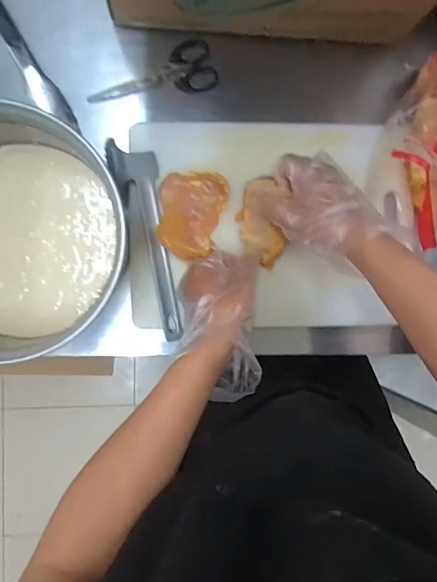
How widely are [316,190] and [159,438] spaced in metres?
0.275

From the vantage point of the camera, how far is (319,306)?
518mm

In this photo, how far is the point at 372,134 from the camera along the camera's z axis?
496 mm

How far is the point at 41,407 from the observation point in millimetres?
1319

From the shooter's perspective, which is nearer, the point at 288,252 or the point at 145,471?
the point at 145,471

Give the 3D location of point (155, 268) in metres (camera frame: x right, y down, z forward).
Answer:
(-0.074, -0.027, 0.492)

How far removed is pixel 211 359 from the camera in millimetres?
388

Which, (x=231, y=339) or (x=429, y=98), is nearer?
(x=231, y=339)

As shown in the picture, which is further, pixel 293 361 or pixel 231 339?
pixel 293 361

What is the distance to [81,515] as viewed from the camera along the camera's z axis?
0.308m

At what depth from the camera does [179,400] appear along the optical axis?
14.37 inches

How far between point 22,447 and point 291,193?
4.114 ft

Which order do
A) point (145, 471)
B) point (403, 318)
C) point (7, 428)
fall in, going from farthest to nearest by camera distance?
1. point (7, 428)
2. point (403, 318)
3. point (145, 471)

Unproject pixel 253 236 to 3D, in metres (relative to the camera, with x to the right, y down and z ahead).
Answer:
(0.042, -0.065, 0.499)

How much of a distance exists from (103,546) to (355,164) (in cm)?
46.7

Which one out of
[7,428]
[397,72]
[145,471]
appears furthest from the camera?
[7,428]

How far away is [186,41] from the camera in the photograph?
507 millimetres

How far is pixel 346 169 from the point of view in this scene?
51.1cm

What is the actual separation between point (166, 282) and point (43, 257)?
15.4 centimetres

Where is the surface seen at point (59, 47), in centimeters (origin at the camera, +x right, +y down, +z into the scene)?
(-19.6, -30.1, 51.6)

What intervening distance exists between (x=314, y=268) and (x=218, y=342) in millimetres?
184

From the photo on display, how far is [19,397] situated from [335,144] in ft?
3.957

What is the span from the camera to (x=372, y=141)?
0.497 meters
